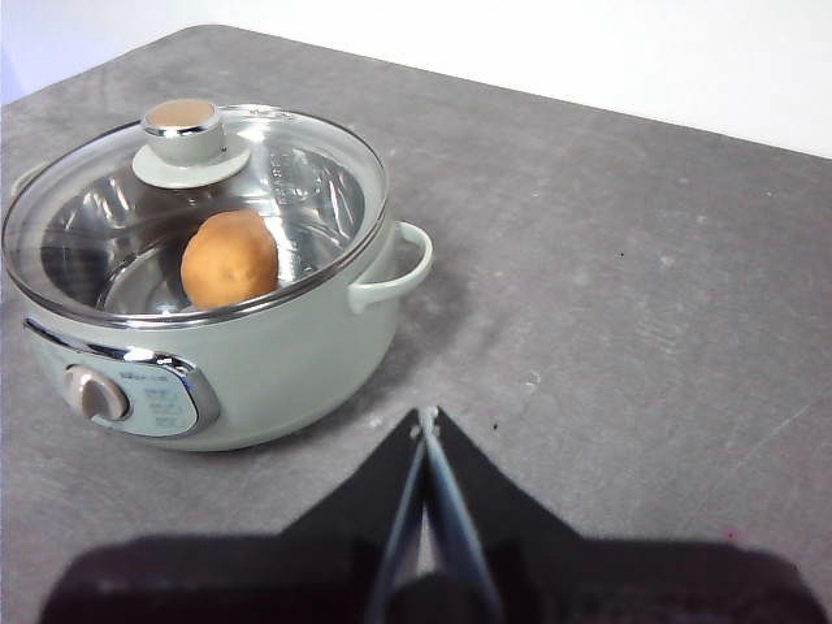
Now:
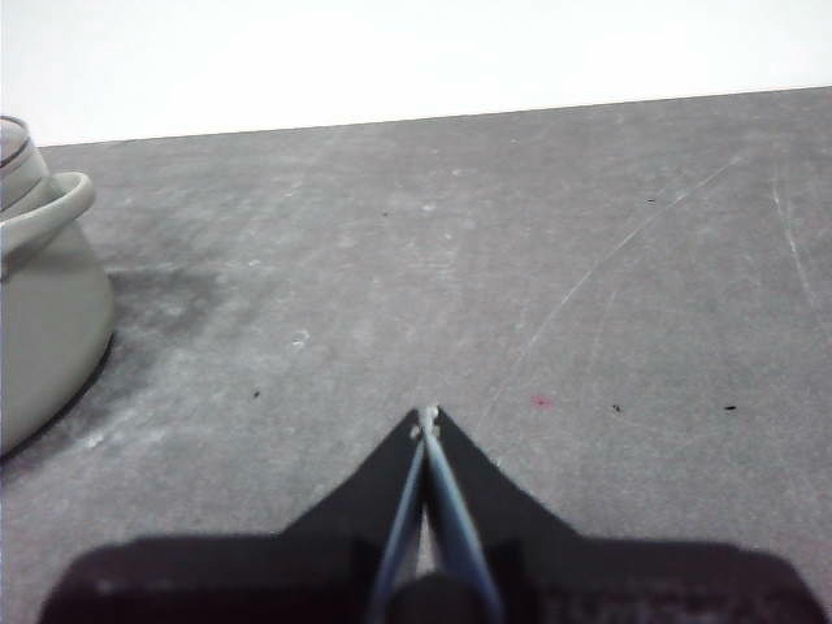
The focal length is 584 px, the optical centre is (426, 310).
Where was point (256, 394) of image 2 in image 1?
[495, 427]
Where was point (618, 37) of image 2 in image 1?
out of view
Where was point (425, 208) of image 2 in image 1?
[663, 260]
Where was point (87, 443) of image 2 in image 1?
[370, 423]
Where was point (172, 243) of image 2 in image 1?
[430, 224]
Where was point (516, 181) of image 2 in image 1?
[761, 255]
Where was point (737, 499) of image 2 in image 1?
out of view
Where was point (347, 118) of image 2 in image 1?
[601, 101]
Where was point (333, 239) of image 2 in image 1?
[570, 271]
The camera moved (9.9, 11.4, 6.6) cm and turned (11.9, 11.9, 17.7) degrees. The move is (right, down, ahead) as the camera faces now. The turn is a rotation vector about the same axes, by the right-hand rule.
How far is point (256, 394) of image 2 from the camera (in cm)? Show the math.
Same point in image 1: (495, 427)
Lens distortion: small
With the camera's turn undone = (495, 427) rotated by (-11.9, -11.9, -17.7) degrees = (429, 548)
Parallax in x = 429 - 256 = 173 px
Pixels from centre = 429 - 426 = 3 px
Depth = (focal length * move right - pixels from centre * move ahead) / parallax = (584 * 9.9 - 3 * 6.6) / 173 = (5781.6 - 19.8) / 173 = 5761.8 / 173 = 33.3 cm
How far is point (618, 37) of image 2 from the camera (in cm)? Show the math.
Same point in image 1: out of view, so can't triangulate
Depth ~ 68.1 cm
